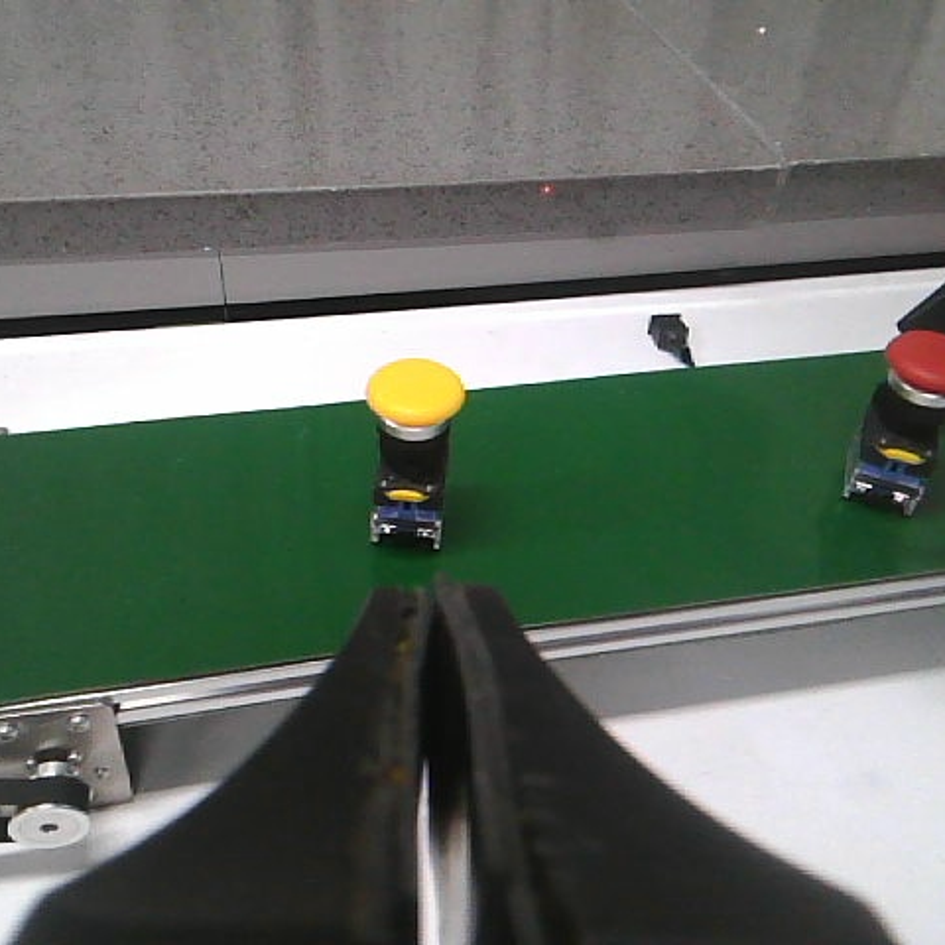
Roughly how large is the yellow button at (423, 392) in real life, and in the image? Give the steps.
Actual size ≈ 3.6 cm
Opposite edges: (367, 392), (463, 392)
Apparent size = 463 - 367 = 96 px
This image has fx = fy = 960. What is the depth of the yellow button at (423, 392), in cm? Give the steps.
Depth = focal length · actual size / apparent size = 960 · 3.6 / 96 = 36.0 cm
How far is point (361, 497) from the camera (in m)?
0.428
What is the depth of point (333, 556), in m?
0.401
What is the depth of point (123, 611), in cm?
37.5
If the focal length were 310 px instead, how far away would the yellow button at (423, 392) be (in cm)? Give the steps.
Depth = focal length · actual size / apparent size = 310 · 3.6 / 96 = 11.6 cm
